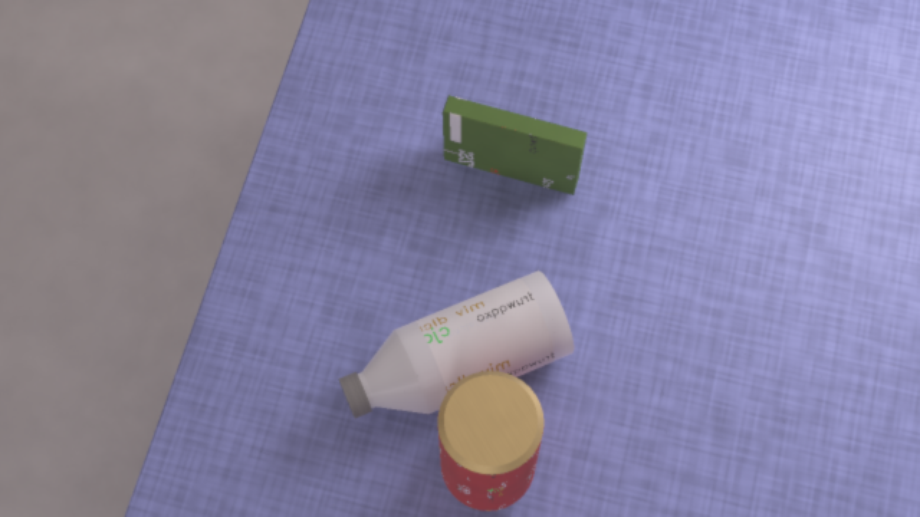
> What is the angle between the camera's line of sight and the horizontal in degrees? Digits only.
68
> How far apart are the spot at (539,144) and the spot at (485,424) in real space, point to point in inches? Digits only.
9.0
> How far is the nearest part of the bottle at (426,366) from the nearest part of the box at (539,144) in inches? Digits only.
3.2
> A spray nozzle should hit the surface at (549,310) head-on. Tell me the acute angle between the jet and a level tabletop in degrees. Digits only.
77
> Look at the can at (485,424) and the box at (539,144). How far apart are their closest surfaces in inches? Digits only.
7.3
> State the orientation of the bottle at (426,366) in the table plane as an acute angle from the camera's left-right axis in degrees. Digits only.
24
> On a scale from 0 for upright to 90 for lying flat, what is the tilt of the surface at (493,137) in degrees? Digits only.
0
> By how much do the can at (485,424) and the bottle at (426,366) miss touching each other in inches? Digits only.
0.4
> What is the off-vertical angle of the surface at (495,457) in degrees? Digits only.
90
